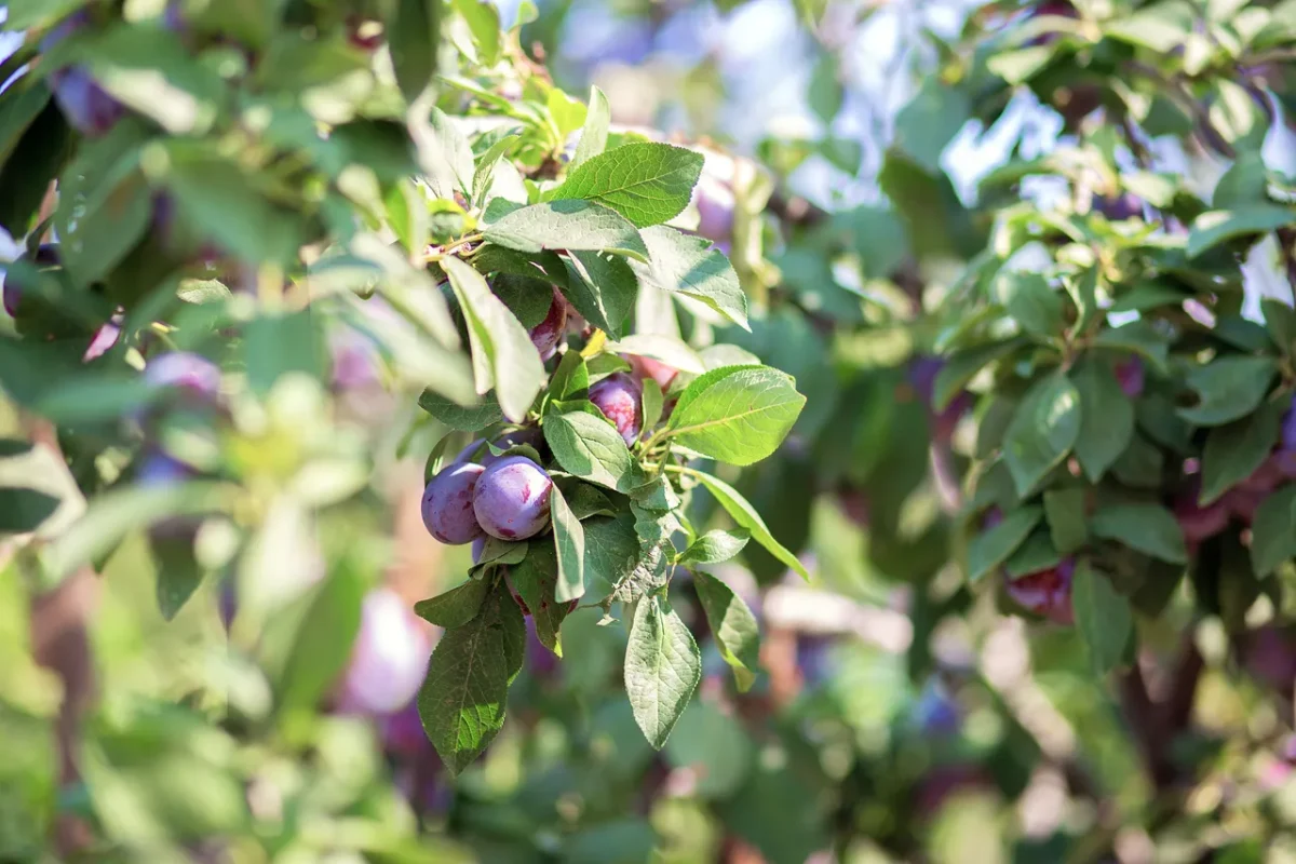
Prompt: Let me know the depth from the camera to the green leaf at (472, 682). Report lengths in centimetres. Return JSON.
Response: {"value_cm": 70.6}

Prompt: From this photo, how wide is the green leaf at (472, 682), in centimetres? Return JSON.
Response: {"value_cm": 3.4}

